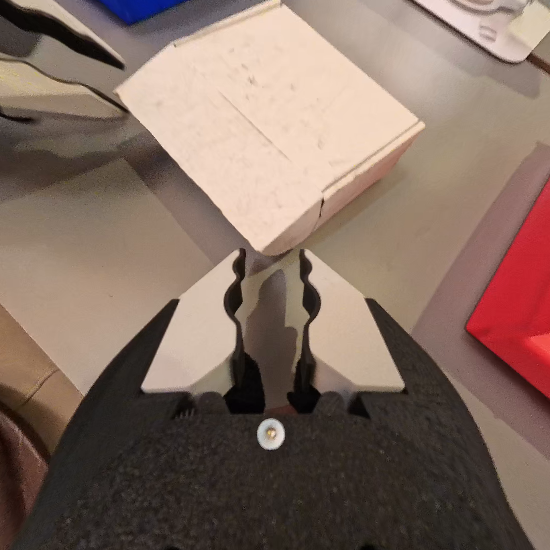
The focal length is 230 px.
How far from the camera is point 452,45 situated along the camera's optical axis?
0.943 ft

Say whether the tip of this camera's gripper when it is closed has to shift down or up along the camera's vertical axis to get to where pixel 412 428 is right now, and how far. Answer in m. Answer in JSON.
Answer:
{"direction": "down", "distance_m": 0.051}

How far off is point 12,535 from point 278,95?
1.048ft

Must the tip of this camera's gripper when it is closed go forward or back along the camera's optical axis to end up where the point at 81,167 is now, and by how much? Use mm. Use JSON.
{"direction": "forward", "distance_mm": 30}

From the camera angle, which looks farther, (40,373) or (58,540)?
(40,373)

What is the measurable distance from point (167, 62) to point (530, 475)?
0.370 meters

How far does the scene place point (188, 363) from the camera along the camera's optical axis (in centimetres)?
6.9

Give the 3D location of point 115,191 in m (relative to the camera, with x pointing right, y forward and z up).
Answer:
(-0.125, 0.180, 0.065)

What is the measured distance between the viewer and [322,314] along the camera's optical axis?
0.280 feet

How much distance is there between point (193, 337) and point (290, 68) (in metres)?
0.193

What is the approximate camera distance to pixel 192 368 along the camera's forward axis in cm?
6.7

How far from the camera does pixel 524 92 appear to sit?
0.277 meters

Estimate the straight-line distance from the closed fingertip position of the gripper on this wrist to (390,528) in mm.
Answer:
129

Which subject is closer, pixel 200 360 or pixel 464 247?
pixel 200 360

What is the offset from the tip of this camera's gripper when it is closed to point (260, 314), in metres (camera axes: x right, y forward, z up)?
(-0.009, 0.014, -0.043)

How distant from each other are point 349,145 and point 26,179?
0.237 m

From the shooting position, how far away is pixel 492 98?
0.267 m

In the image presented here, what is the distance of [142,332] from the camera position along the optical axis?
7.9 cm

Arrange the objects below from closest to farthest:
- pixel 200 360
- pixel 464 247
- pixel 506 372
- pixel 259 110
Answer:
pixel 200 360
pixel 259 110
pixel 506 372
pixel 464 247

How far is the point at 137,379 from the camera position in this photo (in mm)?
64

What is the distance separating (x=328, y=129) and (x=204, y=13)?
0.241 meters

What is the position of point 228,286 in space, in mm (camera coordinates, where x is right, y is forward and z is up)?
(-20, 100, -5)

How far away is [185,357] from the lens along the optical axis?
0.070 meters

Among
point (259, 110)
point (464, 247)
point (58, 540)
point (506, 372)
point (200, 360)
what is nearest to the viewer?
point (58, 540)

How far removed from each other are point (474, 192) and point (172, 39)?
338 mm

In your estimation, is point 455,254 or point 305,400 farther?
point 455,254

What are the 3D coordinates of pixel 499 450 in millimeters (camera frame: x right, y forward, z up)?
(153, 158, -120)
